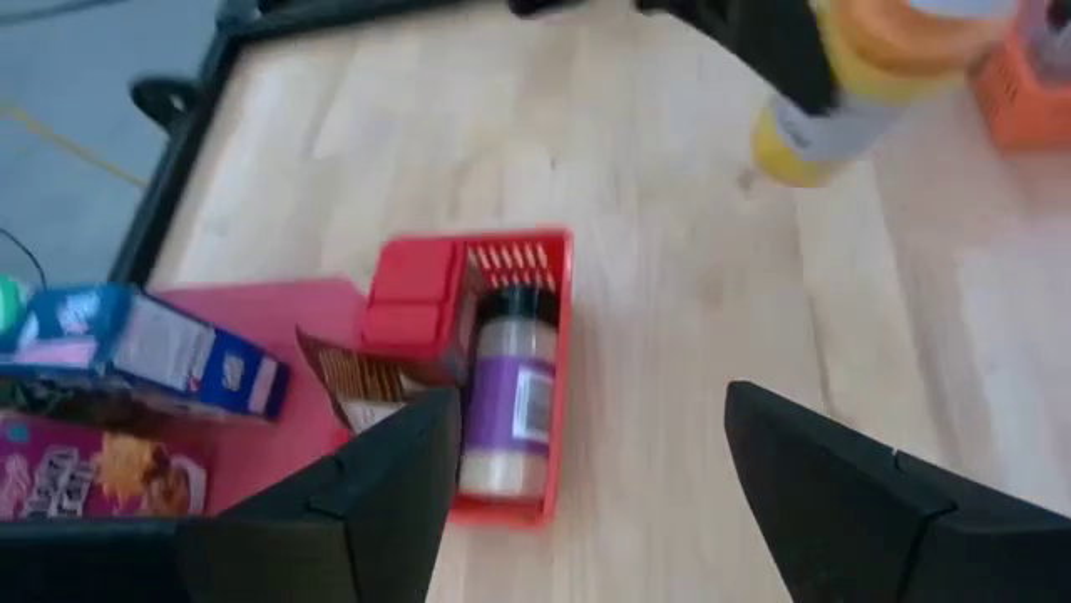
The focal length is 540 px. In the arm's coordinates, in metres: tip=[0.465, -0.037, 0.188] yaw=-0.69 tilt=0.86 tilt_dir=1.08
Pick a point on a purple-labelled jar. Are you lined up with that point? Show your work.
Purple-labelled jar: at (507, 417)
Going straight down, the gripper lands at: (644, 516)
Error right in the picture ≈ -0.060 m
Error up in the picture ≈ 0.041 m
Picture right, in the arm's axes = (cos(yaw), sin(yaw)) = (cos(-0.69), sin(-0.69)) = (0.771, -0.637)
Picture up, in the arm's axes = (-sin(yaw), cos(yaw)) = (0.637, 0.771)
Move = error right · picture right + error up · picture up = -0.060 · (0.771, -0.637) + 0.041 · (0.637, 0.771) = (-0.020, 0.070) m
New position = tip + move = (0.465, -0.037) + (-0.020, 0.070) = (0.445, 0.033) m
Length of the move = √((-0.020)² + 0.070²) = 0.073 m
Lined up (within 0.02 m)? 0.073 ≥ 0.02, so no
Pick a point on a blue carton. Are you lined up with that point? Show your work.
Blue carton: at (97, 337)
Going straight down, the gripper lands at: (644, 516)
Error right in the picture ≈ -0.240 m
Error up in the picture ≈ 0.071 m
Picture right, in the arm's axes = (cos(yaw), sin(yaw)) = (cos(-0.69), sin(-0.69)) = (0.771, -0.637)
Picture up, in the arm's axes = (-sin(yaw), cos(yaw)) = (0.637, 0.771)
Move = error right · picture right + error up · picture up = -0.240 · (0.771, -0.637) + 0.071 · (0.637, 0.771) = (-0.140, 0.208) m
New position = tip + move = (0.465, -0.037) + (-0.140, 0.208) = (0.325, 0.171) m
Length of the move = √((-0.140)² + 0.208²) = 0.251 m
Lined up (within 0.02 m)? 0.251 ≥ 0.02, so no
